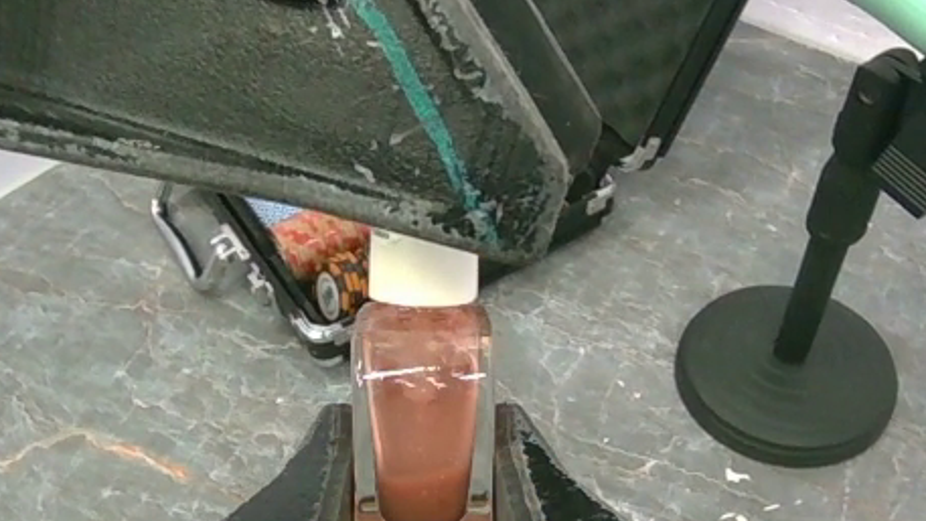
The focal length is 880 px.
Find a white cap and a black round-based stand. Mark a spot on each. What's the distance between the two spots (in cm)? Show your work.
White cap: pixel (422, 274), depth ≈ 12.6 cm
Black round-based stand: pixel (799, 416), depth ≈ 42.7 cm
Gap across the image ≈ 18.6 cm
Depth gap = 42.7 − 12.6 = 30.1 cm
Total distance = √(gap across the image² + depth gap²) = √(18.6² + 30.1²) = 35.4 cm
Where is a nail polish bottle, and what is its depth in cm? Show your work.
Position in the image: (422, 329)
Opposite edges: (355, 395), (491, 395)
Size in the image = 491 − 355 = 136 px
Real size ≈ 1.9 cm
Depth = focal length × real size / size in the image = 880 × 1.9 / 136 = 12.3 cm
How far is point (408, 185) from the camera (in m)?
0.101
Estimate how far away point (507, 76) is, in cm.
9.4
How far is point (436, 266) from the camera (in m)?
0.126
